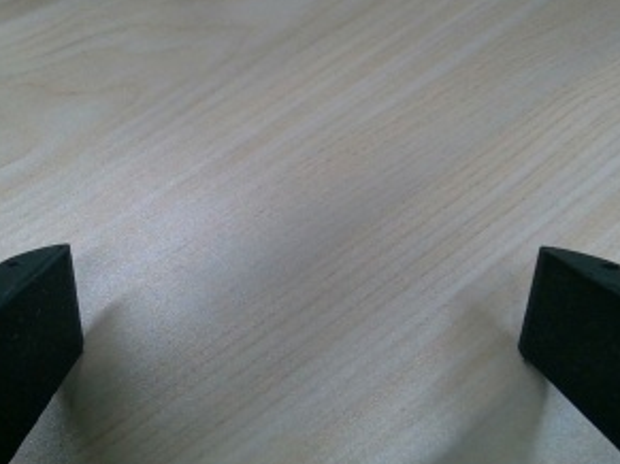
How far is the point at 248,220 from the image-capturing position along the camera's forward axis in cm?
10.2

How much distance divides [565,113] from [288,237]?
0.271 feet

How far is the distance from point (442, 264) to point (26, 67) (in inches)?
4.60

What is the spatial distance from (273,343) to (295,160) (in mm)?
45

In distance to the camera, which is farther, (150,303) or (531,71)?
(531,71)

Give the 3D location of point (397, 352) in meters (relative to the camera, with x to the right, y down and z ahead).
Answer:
(0.017, 0.023, 0.092)

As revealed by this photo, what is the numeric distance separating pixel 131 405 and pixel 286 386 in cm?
2.9

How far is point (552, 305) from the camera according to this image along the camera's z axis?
0.254ft

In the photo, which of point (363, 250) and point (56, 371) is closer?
point (56, 371)

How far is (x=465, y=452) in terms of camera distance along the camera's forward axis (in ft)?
0.28

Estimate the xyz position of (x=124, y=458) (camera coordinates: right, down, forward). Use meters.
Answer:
(-0.032, 0.039, 0.076)

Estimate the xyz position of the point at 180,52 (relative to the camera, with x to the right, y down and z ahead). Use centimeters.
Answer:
(-3.6, -5.0, 12.5)

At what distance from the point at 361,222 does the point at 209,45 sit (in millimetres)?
67

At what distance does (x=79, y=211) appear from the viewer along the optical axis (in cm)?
9.8

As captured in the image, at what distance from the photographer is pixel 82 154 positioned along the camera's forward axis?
4.15 inches

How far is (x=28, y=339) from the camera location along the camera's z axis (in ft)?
0.20

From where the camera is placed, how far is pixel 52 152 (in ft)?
0.34

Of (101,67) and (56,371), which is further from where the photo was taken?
(101,67)

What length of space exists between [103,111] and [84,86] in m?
0.01

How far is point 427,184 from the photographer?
11.3 cm

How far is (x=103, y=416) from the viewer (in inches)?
3.10
